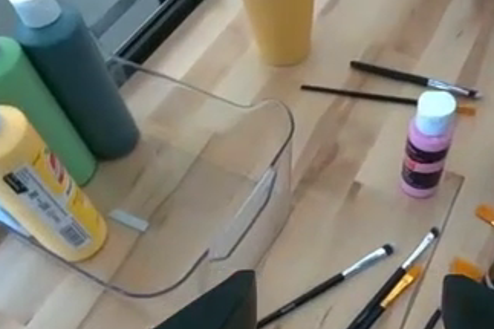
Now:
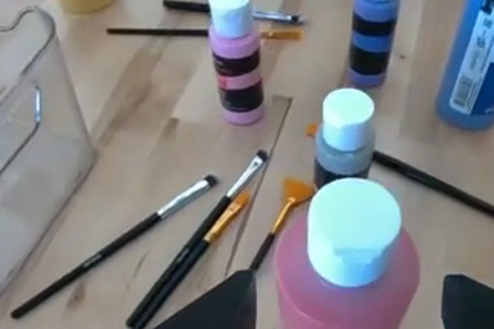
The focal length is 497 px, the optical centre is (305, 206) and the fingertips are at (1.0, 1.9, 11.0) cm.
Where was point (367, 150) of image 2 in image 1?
out of view
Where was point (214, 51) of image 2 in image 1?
[412, 141]
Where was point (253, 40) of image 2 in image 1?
[448, 138]
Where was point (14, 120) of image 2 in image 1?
[258, 200]
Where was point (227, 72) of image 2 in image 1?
[418, 159]
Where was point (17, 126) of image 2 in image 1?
[257, 203]
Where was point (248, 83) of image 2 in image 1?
[434, 168]
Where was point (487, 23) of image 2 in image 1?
out of view
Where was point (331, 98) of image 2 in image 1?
out of view
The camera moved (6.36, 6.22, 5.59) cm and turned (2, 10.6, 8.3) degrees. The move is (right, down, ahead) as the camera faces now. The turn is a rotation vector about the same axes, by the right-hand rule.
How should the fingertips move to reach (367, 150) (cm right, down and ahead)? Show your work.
In image 1: out of view, so can't triangulate
Estimated depth ~ 27.1 cm
Right of the camera = (x - centre x) * depth / focal length = (367 - 305) * 27.1 / 497 = 3.4 cm
Down from the camera = (y - centre y) * depth / focal length = (150 - 206) * 27.1 / 497 = -3.1 cm
From the fingertips = (right, down, depth) - fingertips = (3.4, -3.1, 27.1) - (1.0, 1.9, 11.0) = (2.4, -5.0, 16.1) cm
Would the fingertips close on that exact spot? no
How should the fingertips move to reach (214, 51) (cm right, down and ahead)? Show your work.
In image 1: (412, 141)
Lens distortion: small
Corrected for the turn = (412, 141) rotated by (-2, -10.6, -8.3) degrees = (310, 152)
Shift in y = 152 - 51 = 101 px
Pixels from centre = 152 - 206 = -54 px
Depth = (focal length * move down - pixels from centre * move ahead) / shift = (497 * 6.22 - (-54) * 5.59) / 101 = (3091.34 - (-301.86)) / 101 = 3393.2 / 101 = 33.6 cm
Right of the camera = (x - centre x) * depth / focal length = (214 - 305) * 33.6 / 497 = -6.2 cm
Down from the camera = (y - centre y) * depth / focal length = (51 - 206) * 33.6 / 497 = -10.5 cm
From the fingertips = (right, down, depth) - fingertips = (-6.2, -10.5, 33.6) - (1.0, 1.9, 11.0) = (-7.2, -12.4, 22.6) cm
Would the fingertips close on that exact spot? no
